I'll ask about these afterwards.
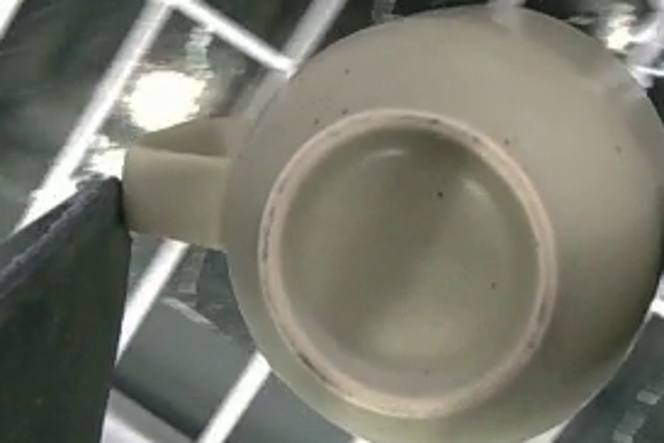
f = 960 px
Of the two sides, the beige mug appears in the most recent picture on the right.
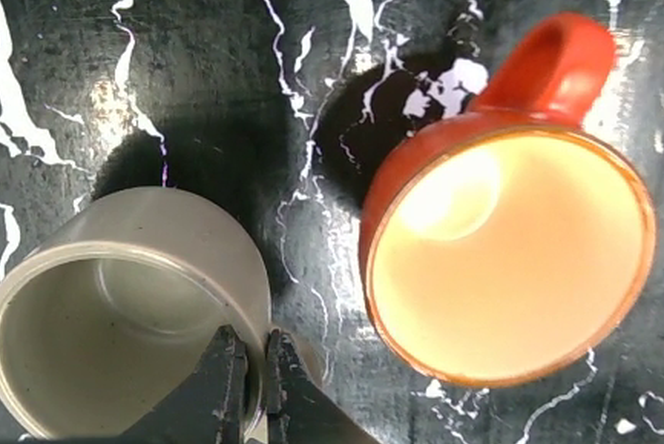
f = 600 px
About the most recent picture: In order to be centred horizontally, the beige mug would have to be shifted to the right.
